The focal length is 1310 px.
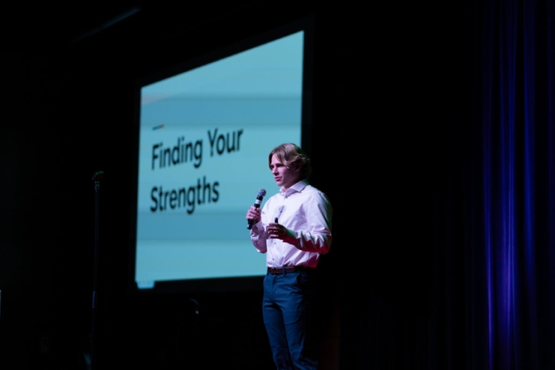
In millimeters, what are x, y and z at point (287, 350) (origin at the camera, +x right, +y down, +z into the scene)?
(47, 754, 5961)

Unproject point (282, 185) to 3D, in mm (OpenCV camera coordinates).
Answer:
(26, 3, 6305)

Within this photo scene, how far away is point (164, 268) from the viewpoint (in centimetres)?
1016

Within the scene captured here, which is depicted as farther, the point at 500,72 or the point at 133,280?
the point at 133,280

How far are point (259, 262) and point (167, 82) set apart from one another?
2639 millimetres

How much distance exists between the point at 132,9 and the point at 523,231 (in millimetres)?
6307

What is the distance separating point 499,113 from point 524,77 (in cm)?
27

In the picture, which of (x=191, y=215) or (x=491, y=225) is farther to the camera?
(x=191, y=215)

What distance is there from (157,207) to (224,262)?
153cm

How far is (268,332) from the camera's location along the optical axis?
6035 mm

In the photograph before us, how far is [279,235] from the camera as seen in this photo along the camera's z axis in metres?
5.46

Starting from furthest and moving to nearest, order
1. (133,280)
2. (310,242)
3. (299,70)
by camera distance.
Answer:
(133,280)
(299,70)
(310,242)

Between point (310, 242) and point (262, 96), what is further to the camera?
point (262, 96)

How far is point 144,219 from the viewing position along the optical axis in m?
10.8

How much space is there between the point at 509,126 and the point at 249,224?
1.32 metres

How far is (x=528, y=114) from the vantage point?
235 inches

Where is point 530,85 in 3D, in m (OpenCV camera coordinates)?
(1.15, -0.45, 5.96)

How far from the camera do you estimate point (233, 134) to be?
30.9 feet

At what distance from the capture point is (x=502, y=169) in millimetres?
6156

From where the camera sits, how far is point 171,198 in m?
10.4

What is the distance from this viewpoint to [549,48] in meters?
5.82

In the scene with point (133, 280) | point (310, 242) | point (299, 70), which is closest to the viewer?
point (310, 242)

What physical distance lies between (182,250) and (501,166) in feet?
13.9
